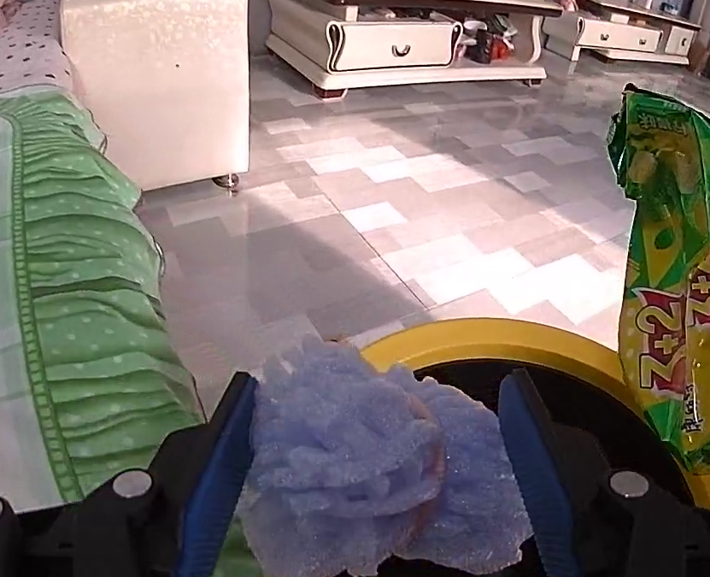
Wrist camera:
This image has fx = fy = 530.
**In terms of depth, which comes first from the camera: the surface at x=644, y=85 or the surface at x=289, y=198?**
the surface at x=289, y=198

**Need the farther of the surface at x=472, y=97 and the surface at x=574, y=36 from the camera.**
the surface at x=574, y=36

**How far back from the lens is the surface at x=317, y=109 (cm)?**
190 cm

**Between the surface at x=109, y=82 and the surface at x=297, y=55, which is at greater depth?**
the surface at x=297, y=55

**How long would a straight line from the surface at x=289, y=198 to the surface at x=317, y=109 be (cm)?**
65 cm

